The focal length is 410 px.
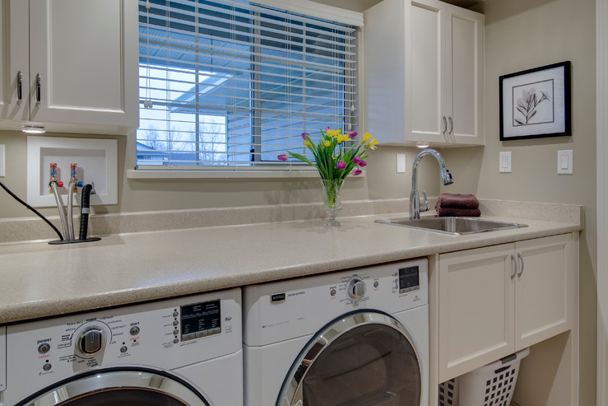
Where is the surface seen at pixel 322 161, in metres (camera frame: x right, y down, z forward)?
(0.09, -0.20, 1.96)

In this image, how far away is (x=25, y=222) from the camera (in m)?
1.50

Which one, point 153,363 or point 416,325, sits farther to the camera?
point 416,325

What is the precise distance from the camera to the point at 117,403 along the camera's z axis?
2.89ft

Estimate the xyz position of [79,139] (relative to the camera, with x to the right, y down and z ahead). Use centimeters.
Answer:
(-88, -25, 160)

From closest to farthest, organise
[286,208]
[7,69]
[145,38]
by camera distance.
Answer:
[7,69], [145,38], [286,208]

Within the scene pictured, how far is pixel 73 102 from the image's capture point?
4.28 ft

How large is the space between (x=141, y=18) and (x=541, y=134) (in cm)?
201

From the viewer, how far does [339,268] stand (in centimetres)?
121

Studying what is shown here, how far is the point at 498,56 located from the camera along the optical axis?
93.5 inches

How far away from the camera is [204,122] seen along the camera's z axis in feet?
6.32

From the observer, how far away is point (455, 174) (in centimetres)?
265

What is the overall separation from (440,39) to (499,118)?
0.56 metres

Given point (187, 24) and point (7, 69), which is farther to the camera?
point (187, 24)

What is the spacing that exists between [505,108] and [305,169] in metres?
1.19

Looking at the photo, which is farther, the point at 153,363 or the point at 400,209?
the point at 400,209

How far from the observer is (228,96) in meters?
1.97

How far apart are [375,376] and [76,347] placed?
88cm

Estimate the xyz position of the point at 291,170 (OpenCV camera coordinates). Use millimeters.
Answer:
(-65, -164, 2125)

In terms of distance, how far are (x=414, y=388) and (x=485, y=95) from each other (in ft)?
5.85

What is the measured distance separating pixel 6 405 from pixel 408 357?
1.13 metres

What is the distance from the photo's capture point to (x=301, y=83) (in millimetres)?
2235

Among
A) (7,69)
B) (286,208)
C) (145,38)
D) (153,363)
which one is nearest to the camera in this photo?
(153,363)
